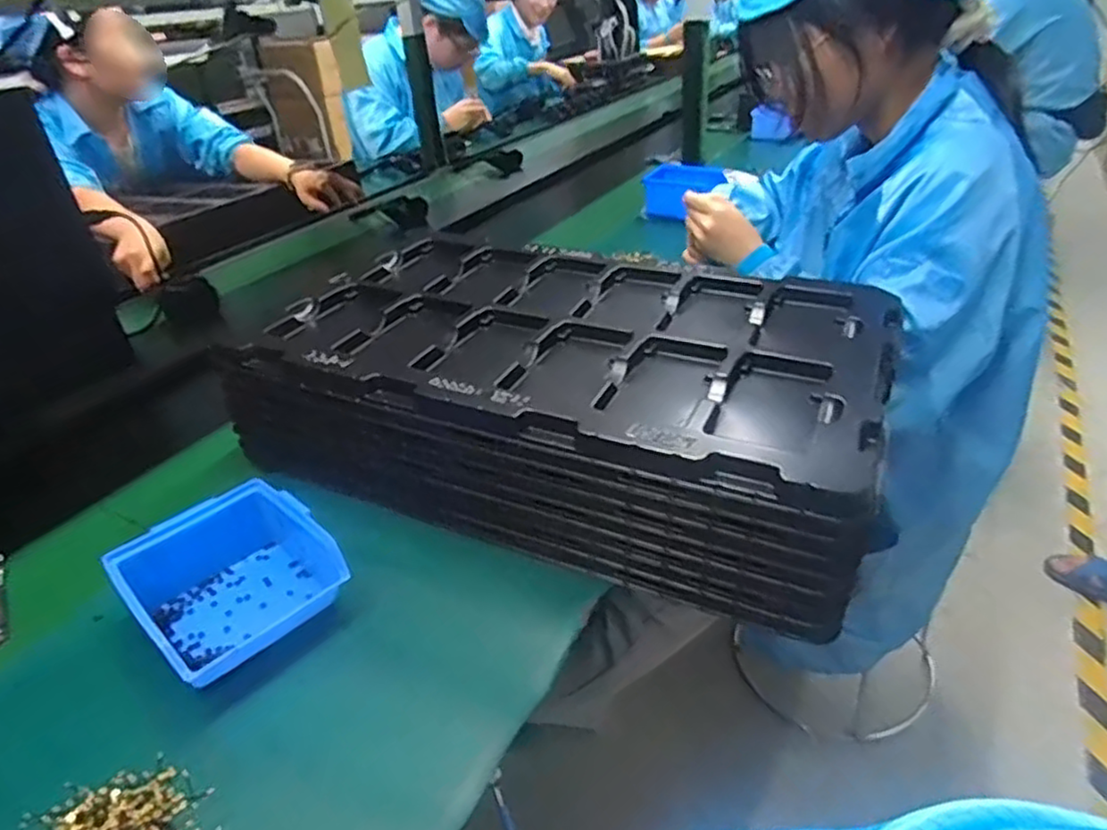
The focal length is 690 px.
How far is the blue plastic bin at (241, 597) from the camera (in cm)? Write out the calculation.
Edges: (142, 630), (314, 518)
Actual span ≈ 15.2 cm
Apparent span = sqrt((314 - 142)^2 + (630 - 518)^2) = 205 px
Distance = focal length * actual span / apparent span = 690 * 15.2 / 205 = 51.2 cm
